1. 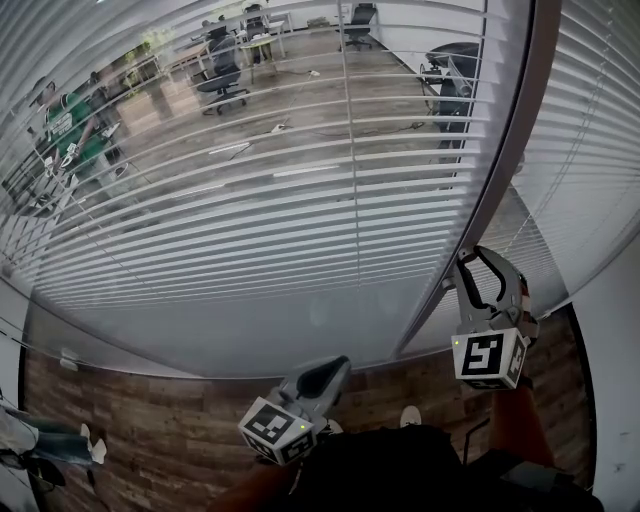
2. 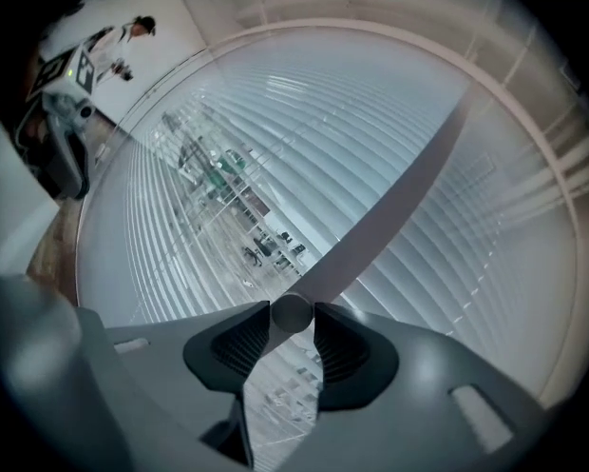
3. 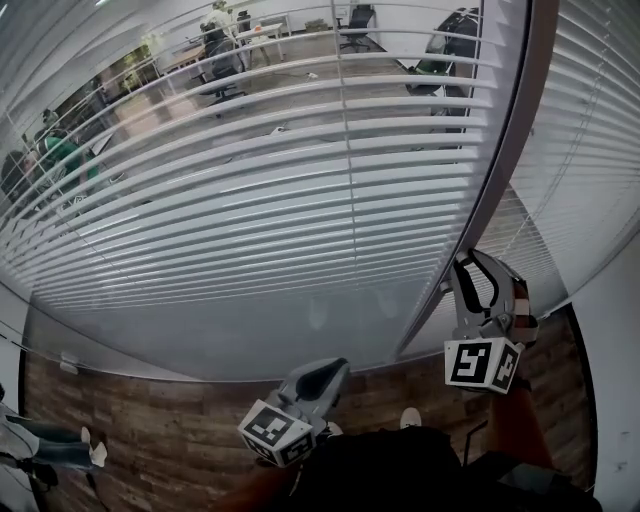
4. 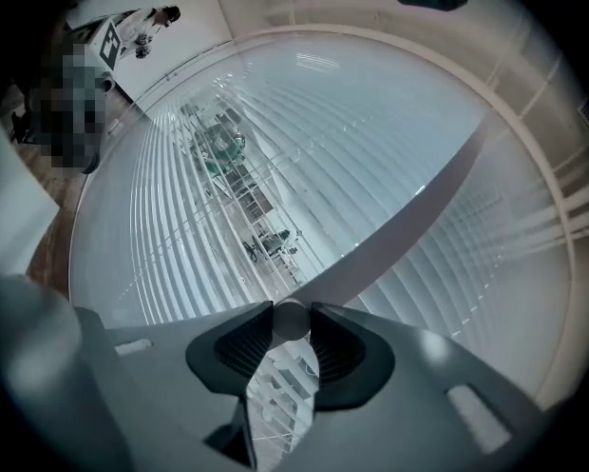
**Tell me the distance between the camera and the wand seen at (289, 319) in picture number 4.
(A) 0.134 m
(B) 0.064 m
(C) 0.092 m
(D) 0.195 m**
C

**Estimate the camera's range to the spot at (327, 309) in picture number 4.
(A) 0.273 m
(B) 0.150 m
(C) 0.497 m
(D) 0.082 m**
D

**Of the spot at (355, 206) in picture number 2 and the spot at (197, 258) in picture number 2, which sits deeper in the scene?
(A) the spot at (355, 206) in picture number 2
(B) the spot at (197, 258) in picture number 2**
B

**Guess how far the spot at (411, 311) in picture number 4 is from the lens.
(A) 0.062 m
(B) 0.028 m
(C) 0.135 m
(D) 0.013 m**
C

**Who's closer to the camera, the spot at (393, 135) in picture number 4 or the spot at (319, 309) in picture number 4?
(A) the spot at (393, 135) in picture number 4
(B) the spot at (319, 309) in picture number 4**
B

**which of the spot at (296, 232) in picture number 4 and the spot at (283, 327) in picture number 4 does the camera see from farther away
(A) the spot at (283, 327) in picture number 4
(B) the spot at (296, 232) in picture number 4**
B

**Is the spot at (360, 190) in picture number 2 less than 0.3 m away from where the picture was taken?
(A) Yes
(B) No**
A

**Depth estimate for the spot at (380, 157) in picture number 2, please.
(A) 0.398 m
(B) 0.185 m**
B

